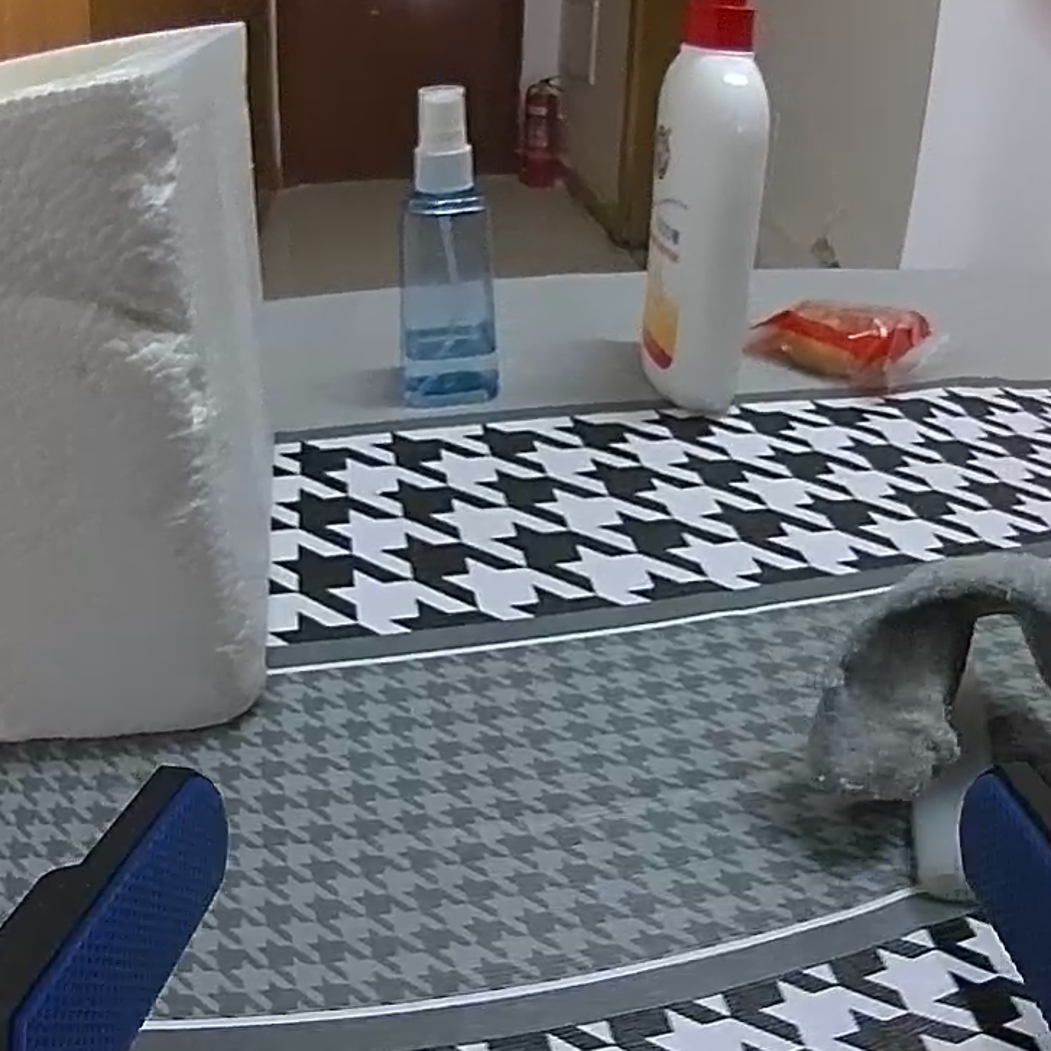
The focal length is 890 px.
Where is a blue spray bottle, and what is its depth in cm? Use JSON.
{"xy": [443, 239], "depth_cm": 33.0}
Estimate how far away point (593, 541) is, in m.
0.291
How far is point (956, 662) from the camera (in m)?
0.199
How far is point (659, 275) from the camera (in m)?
0.352
